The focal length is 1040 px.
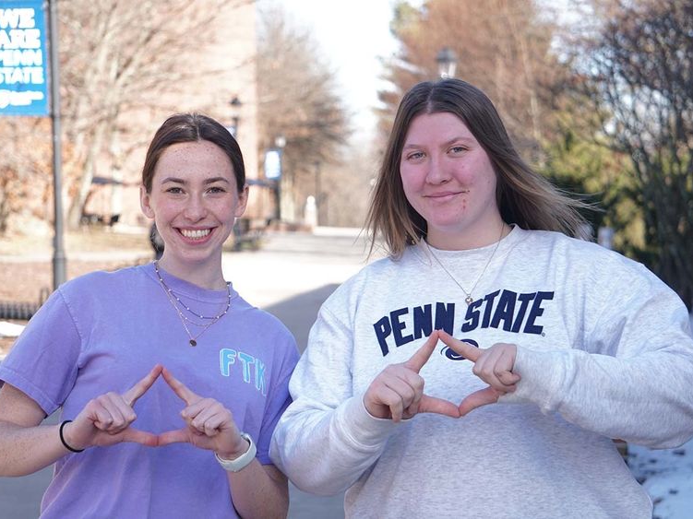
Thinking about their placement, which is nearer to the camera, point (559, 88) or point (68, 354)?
point (68, 354)

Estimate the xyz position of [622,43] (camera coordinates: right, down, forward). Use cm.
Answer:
(275, -215, 1044)

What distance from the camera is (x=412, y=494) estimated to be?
2.49m

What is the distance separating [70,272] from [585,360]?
18589 mm

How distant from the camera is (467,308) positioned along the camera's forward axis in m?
2.60

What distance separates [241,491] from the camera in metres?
2.56

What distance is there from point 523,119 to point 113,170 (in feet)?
50.6

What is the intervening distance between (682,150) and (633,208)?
77.0 inches

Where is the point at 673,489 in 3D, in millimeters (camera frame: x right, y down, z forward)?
(1723, 1217, 5524)

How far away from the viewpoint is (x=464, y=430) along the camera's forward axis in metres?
2.48

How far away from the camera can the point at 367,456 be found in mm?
2422

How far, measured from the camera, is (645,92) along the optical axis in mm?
10199

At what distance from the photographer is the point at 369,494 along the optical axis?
259 centimetres

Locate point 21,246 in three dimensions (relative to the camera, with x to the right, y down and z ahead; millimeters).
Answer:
(-8268, -329, 26502)

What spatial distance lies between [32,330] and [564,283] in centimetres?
131

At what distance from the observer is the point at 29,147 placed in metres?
23.5

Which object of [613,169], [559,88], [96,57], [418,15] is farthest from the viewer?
[418,15]

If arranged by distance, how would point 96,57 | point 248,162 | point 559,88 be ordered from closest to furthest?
point 559,88 → point 96,57 → point 248,162

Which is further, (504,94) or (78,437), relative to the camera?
(504,94)

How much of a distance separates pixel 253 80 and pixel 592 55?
66.2 ft

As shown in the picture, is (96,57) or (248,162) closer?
(96,57)

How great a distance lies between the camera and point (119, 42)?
26604 mm

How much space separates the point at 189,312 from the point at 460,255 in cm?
72
